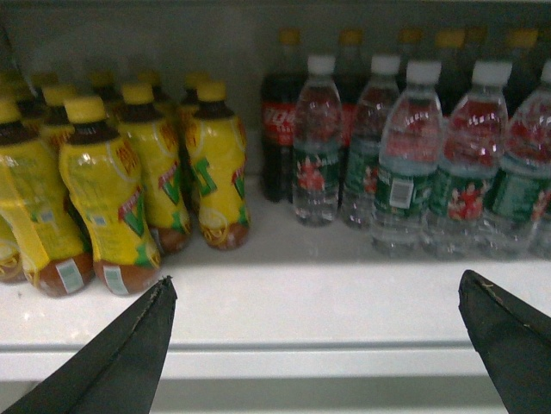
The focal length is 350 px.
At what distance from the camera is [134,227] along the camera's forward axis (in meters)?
0.344

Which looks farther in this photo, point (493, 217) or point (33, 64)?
point (33, 64)

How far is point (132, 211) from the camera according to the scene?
0.335 metres

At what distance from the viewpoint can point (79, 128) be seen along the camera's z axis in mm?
294

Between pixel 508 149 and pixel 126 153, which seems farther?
pixel 508 149

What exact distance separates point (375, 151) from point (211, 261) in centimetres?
24.4

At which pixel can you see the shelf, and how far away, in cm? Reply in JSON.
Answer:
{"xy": [327, 302], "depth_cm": 37.4}

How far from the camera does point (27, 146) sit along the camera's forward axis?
0.987ft

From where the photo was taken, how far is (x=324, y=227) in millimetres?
497

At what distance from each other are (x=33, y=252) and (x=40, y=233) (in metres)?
0.024

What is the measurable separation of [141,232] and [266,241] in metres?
0.169

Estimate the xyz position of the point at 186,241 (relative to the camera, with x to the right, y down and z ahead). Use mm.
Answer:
(-122, 32, 440)

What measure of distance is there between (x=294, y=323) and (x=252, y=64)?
38.2 centimetres

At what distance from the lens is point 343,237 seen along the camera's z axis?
47.7cm

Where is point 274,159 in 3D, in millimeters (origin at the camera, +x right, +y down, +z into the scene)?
(-12, -83, 510)

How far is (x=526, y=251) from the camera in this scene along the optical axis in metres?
0.436

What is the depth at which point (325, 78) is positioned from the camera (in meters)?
0.410

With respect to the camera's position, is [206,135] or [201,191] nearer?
[206,135]
